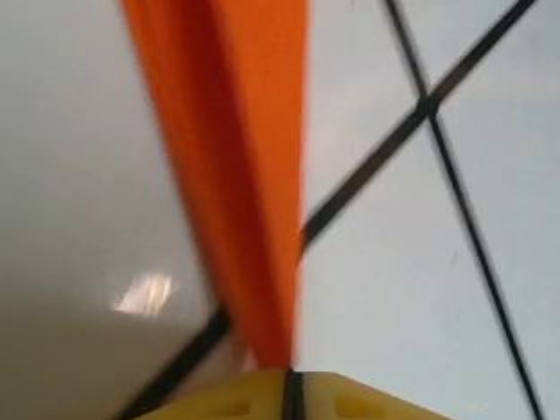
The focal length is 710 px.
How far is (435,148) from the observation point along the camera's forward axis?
12.7 cm

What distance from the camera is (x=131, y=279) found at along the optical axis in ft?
0.283

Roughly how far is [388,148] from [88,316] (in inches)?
2.28

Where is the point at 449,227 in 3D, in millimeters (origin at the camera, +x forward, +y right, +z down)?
(132, 31, 3)

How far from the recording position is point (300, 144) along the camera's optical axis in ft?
0.332

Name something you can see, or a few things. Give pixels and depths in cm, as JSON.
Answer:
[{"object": "paper", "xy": [225, 0], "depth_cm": 8.9}]

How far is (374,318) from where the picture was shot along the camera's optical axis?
11.9 centimetres

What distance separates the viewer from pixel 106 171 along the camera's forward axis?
8.2 cm

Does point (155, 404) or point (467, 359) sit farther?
point (467, 359)

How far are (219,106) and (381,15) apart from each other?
3.8cm

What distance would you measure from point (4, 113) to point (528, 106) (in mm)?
113

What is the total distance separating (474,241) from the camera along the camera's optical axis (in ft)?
0.455

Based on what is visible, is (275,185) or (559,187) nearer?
(275,185)

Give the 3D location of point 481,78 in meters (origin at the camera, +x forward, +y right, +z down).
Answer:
(0.137, 0.039, -0.026)

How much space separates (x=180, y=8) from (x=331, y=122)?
0.032m

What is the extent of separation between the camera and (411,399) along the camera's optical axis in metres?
0.128

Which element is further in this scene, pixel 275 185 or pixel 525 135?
pixel 525 135

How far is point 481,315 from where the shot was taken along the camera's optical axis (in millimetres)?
143
